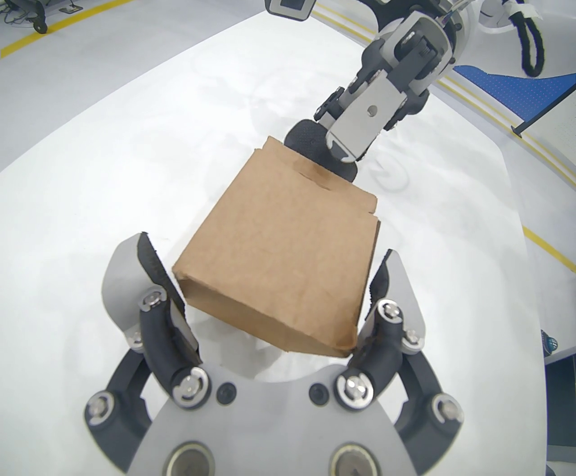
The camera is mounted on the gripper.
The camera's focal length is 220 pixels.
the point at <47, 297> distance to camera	0.126 metres
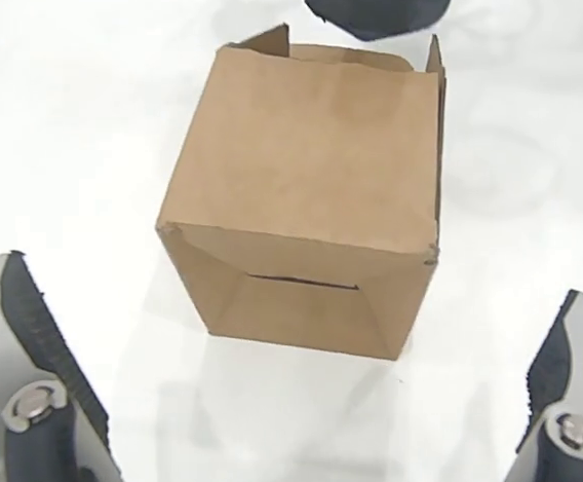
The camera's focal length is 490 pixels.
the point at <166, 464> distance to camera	0.179 metres
